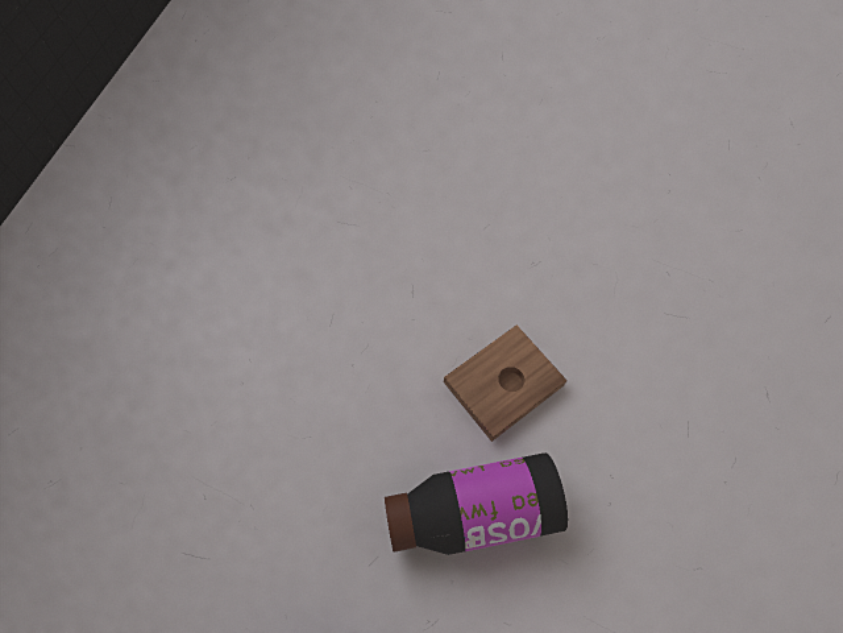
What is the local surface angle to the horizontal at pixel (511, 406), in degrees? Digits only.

0

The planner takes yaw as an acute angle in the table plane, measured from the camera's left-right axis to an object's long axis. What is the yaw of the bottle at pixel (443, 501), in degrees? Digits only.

11

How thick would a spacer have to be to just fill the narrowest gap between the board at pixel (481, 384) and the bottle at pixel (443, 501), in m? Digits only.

0.019

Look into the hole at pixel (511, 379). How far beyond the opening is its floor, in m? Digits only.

0.010

